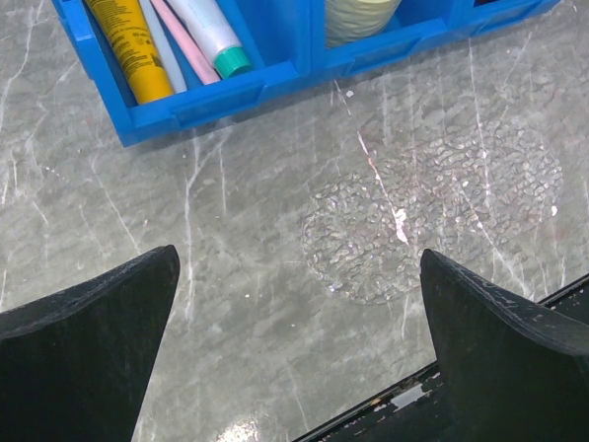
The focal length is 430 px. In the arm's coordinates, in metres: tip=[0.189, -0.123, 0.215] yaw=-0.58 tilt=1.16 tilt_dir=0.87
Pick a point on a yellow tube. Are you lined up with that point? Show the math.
Yellow tube: at (133, 46)
Spot straight below the gripper: (236, 291)
Error right in the picture: about -0.094 m
Error up in the picture: about 0.182 m
Picture right, in the arm's axes = (cos(yaw), sin(yaw)) = (cos(-0.58), sin(-0.58)) = (0.836, -0.548)
Picture up, in the arm's axes = (-sin(yaw), cos(yaw)) = (0.548, 0.836)
Move = error right * picture right + error up * picture up = -0.094 * (0.836, -0.548) + 0.182 * (0.548, 0.836) = (0.021, 0.204) m
Target = tip + move = (0.189, -0.123) + (0.021, 0.204) = (0.210, 0.081) m
Distance to move = sqrt(0.021^2 + 0.204^2) = 0.205 m
Lined up (within 0.02 m)? 0.205 >= 0.02, so no
